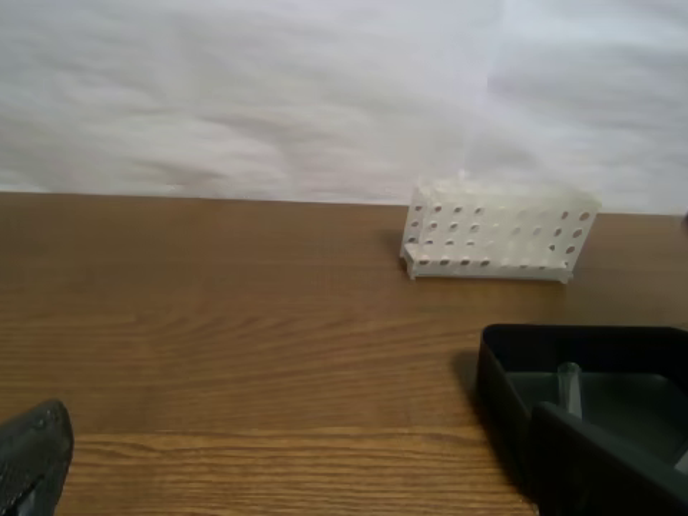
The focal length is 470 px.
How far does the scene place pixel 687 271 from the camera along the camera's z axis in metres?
0.592

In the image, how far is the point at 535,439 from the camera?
9.4cm

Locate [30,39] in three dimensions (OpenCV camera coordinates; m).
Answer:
(-0.350, -0.246, 0.482)

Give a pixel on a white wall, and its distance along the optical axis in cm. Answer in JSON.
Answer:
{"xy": [132, 86], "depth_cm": 52.6}

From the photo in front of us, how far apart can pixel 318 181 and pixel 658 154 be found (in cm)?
47.3

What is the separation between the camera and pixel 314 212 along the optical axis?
0.615 meters

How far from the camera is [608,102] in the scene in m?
0.636

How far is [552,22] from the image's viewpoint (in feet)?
1.877

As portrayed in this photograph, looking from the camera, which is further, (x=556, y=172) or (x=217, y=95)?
(x=556, y=172)

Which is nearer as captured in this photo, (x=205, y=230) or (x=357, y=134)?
(x=205, y=230)

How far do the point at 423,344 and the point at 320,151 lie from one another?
12.12 inches

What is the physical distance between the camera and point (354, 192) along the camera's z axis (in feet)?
2.115

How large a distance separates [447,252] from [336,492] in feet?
0.949

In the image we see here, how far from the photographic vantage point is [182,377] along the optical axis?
333 mm

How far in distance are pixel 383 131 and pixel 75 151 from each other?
15.48 inches

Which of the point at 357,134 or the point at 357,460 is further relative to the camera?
the point at 357,134

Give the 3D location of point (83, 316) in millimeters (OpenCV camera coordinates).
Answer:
(-224, 50, 377)

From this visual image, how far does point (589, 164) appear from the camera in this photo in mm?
679
